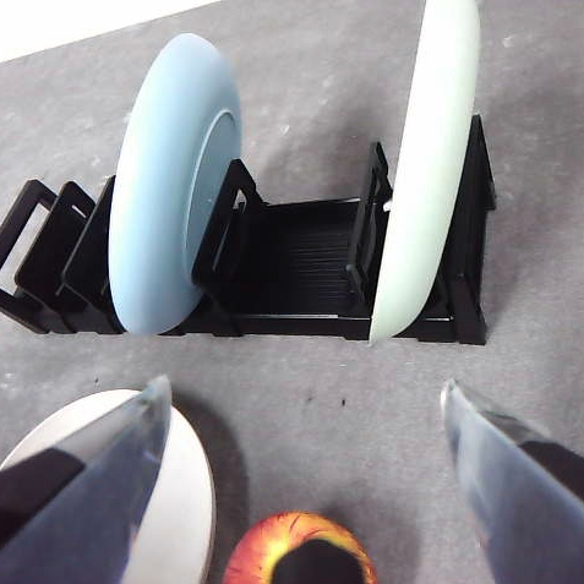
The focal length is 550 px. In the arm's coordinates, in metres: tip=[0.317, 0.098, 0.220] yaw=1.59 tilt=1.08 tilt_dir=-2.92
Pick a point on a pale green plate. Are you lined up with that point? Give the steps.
Pale green plate: pixel (434, 158)
Where the gripper would land, going straight down: (442, 575)
Gap right in the image ≈ 0.040 m
Gap up in the image ≈ 0.115 m
Image right, in the arm's axes = (cos(yaw), sin(yaw)) = (cos(1.59), sin(1.59)) = (-0.019, 1.000)
Image up, in the arm's axes = (-sin(yaw), cos(yaw)) = (-1.000, -0.019)
Move = gap right × image right + gap up × image up = 0.040 × (-0.019, 1.000) + 0.115 × (-1.000, -0.019) = (-0.116, 0.038) m
New position = tip + move = (0.317, 0.098) + (-0.116, 0.038) = (0.201, 0.136) m
Distance to move = √((-0.116)² + 0.038²) = 0.122 m
Lined up (within 0.02 m)? 0.122 ≥ 0.02, so no
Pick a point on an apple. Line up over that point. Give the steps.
Apple: pixel (299, 544)
Where the gripper would land, going straight down: (442, 575)
Gap right in the image ≈ -0.057 m
Gap up in the image ≈ 0.005 m
Image right, in the arm's axes = (cos(yaw), sin(yaw)) = (cos(1.59), sin(1.59)) = (-0.019, 1.000)
Image up, in the arm's axes = (-sin(yaw), cos(yaw)) = (-1.000, -0.019)
Move = gap right × image right + gap up × image up = -0.057 × (-0.019, 1.000) + 0.005 × (-1.000, -0.019) = (-0.004, -0.057) m
New position = tip + move = (0.317, 0.098) + (-0.004, -0.057) = (0.313, 0.041) m
Distance to move = √((-0.004)² + (-0.057)²) = 0.057 m
Already lined up (within 0.02 m)? 0.057 ≥ 0.02, so no
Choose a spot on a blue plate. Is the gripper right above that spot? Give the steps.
Blue plate: pixel (170, 183)
Where the gripper would land, going straight down: (442, 575)
Gap right in the image ≈ -0.093 m
Gap up in the image ≈ 0.161 m
Image right, in the arm's axes = (cos(yaw), sin(yaw)) = (cos(1.59), sin(1.59)) = (-0.019, 1.000)
Image up, in the arm's axes = (-sin(yaw), cos(yaw)) = (-1.000, -0.019)
Move = gap right × image right + gap up × image up = -0.093 × (-0.019, 1.000) + 0.161 × (-1.000, -0.019) = (-0.159, -0.096) m
New position = tip + move = (0.317, 0.098) + (-0.159, -0.096) = (0.158, 0.002) m
Distance to move = √((-0.159)² + (-0.096)²) = 0.186 m
Lined up (within 0.02 m)? 0.186 ≥ 0.02, so no
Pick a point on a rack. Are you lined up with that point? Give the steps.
Rack: pixel (299, 262)
Where the gripper would land, going straight down: (442, 575)
Gap right in the image ≈ -0.076 m
Gap up in the image ≈ 0.219 m
Image right, in the arm's axes = (cos(yaw), sin(yaw)) = (cos(1.59), sin(1.59)) = (-0.019, 1.000)
Image up, in the arm's axes = (-sin(yaw), cos(yaw)) = (-1.000, -0.019)
Move = gap right × image right + gap up × image up = -0.076 × (-0.019, 1.000) + 0.219 × (-1.000, -0.019) = (-0.218, -0.080) m
New position = tip + move = (0.317, 0.098) + (-0.218, -0.080) = (0.099, 0.018) m
Distance to move = √((-0.218)² + (-0.080)²) = 0.232 m
Lined up (within 0.02 m)? 0.232 ≥ 0.02, so no
